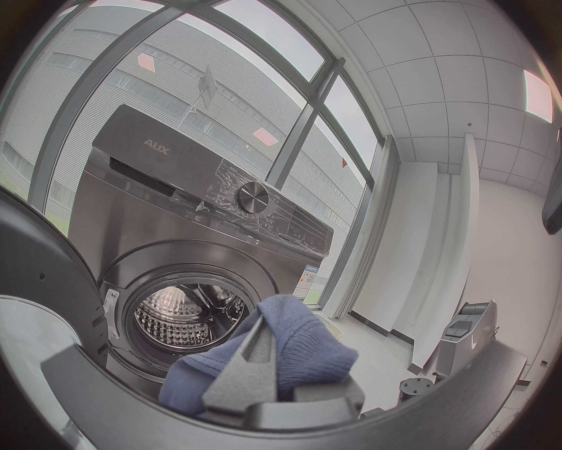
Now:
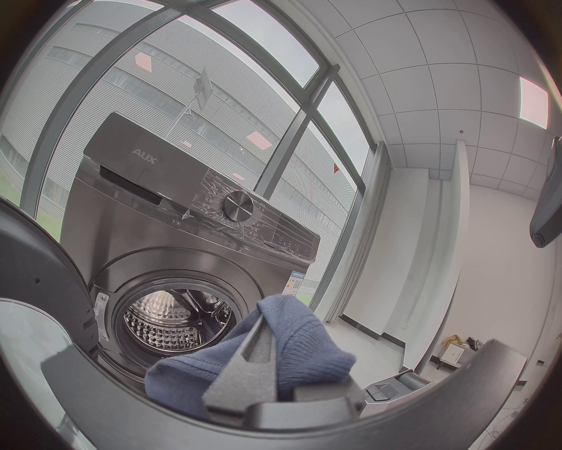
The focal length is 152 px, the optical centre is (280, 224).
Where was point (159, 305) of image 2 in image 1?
[169, 301]
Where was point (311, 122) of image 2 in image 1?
[318, 117]
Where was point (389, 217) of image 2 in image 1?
[398, 212]
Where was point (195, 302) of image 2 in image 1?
[207, 298]
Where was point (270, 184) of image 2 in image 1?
[278, 180]
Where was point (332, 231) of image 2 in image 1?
[340, 227]
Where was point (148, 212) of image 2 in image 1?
[161, 204]
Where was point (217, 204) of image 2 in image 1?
[232, 195]
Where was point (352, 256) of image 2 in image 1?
[362, 251]
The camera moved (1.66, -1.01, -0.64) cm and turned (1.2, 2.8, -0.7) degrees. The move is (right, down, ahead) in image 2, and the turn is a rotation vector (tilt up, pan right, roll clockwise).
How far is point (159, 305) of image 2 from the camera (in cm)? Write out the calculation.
Same point in image 1: (169, 301)
Lens distortion: too large to triangulate
Depth by eye: about 45.3 cm
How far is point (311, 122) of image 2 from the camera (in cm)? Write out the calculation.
Same point in image 1: (318, 117)
Lens distortion: too large to triangulate
Depth by eye: about 132.3 cm
